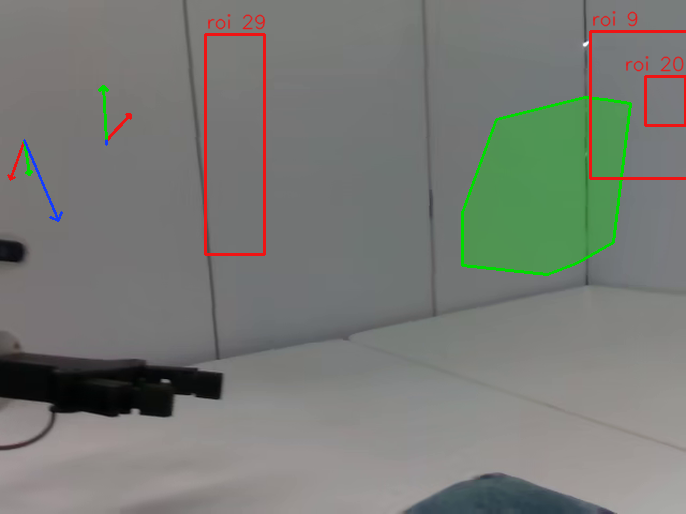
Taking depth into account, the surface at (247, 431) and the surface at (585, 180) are 0.892 metres apart.
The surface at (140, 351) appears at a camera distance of 0.878 metres.
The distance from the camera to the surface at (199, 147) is 0.877 metres.
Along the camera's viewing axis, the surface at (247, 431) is 0.643 metres out.
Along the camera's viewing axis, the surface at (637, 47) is 1.145 metres out.
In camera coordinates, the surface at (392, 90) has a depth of 1.017 metres.
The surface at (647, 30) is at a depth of 1.126 metres.
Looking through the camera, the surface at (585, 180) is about 1.261 metres away.
